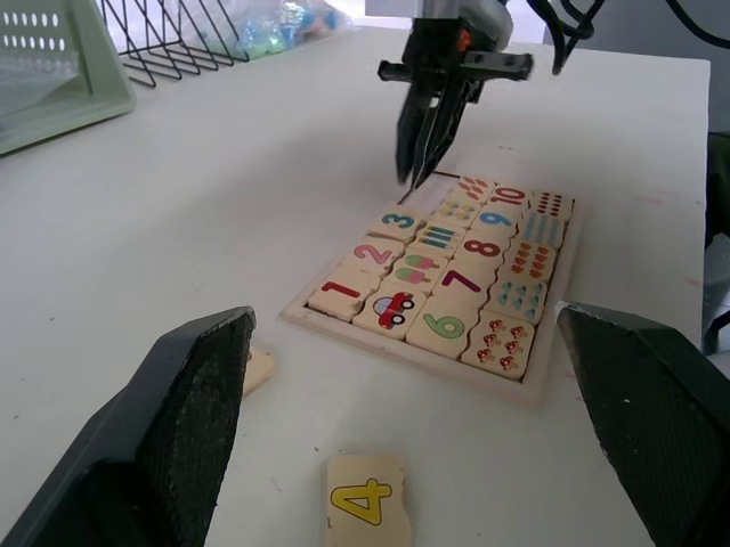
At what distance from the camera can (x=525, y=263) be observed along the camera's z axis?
25.8cm

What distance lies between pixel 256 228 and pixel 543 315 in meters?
0.185

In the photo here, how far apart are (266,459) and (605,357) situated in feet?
0.433

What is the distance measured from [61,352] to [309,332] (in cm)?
11.8

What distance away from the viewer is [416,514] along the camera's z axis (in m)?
0.154

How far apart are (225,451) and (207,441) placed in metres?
0.010

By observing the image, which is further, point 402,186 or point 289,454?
point 402,186

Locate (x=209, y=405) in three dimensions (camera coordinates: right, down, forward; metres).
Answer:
(-0.026, 0.022, 0.074)

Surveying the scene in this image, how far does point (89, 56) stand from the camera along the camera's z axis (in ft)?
1.547

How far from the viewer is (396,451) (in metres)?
0.172

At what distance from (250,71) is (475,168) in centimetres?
38.8

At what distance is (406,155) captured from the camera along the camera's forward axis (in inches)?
12.30

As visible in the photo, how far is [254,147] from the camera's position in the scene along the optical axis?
1.313ft

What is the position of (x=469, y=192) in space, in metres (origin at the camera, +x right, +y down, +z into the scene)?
(0.076, -0.060, 0.325)

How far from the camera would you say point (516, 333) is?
214mm

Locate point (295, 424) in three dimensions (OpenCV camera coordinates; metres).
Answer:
(-0.028, 0.061, 0.182)

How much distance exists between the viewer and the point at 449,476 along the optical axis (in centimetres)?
16.5

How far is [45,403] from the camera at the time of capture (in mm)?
188

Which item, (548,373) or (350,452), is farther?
(548,373)

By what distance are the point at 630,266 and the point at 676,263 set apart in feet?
0.098

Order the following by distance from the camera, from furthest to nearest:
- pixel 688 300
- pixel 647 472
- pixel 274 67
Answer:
1. pixel 274 67
2. pixel 688 300
3. pixel 647 472

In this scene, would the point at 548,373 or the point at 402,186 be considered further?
the point at 402,186

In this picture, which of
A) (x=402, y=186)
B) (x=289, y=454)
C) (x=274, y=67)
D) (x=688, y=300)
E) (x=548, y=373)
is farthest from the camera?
(x=274, y=67)
